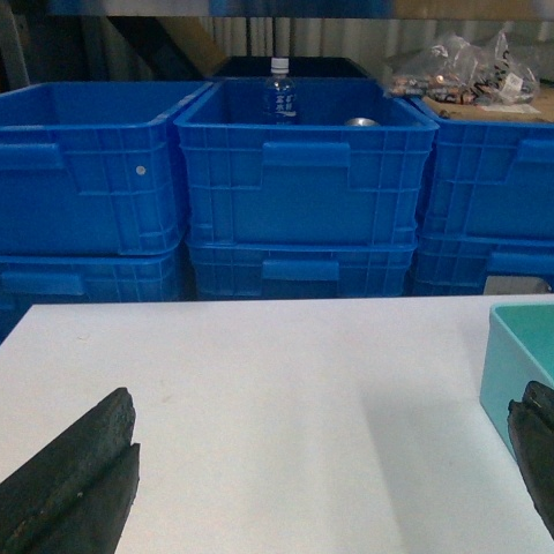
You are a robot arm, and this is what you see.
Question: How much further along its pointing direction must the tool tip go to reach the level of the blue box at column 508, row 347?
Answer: Estimated 22.3 centimeters.

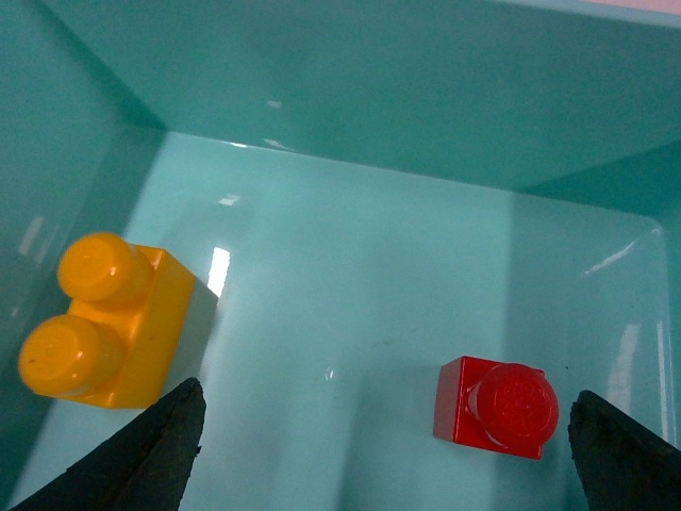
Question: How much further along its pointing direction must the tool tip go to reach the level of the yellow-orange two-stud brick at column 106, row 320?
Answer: Estimated 4.6 centimeters.

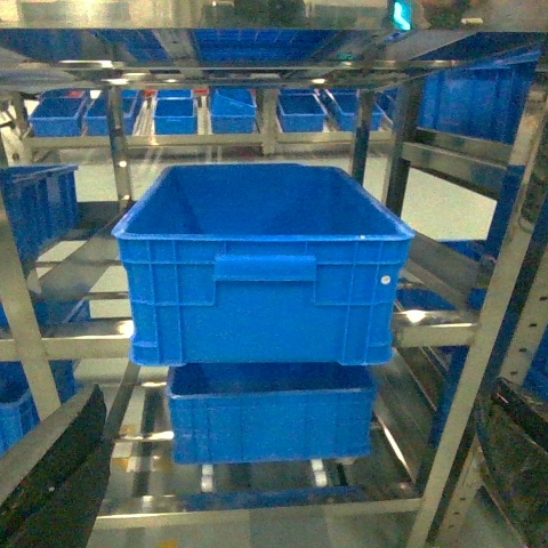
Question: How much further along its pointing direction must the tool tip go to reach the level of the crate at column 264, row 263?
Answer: Estimated 34.1 centimeters.

